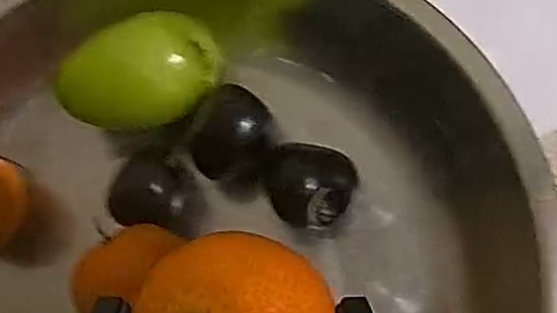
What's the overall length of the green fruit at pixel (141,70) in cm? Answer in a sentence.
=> Lengthwise, the green fruit at pixel (141,70) comes in at around 5.4 centimeters.
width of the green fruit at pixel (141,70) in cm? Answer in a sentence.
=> The width of the green fruit at pixel (141,70) is 3.5 centimeters.
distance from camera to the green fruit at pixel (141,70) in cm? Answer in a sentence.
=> The range from the camera to the green fruit at pixel (141,70) is 18.4 centimeters.
